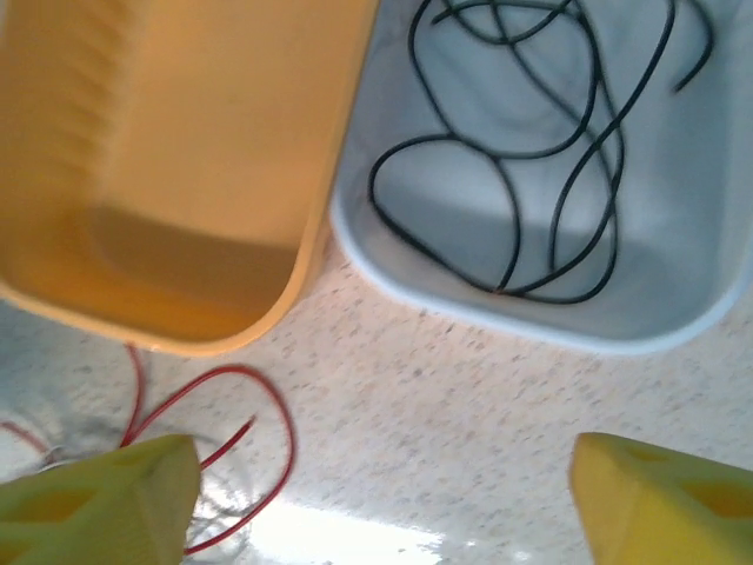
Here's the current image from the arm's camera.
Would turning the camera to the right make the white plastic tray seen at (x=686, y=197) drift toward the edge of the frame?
no
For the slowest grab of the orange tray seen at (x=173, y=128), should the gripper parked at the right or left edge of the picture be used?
right
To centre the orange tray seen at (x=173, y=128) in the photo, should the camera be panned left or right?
left
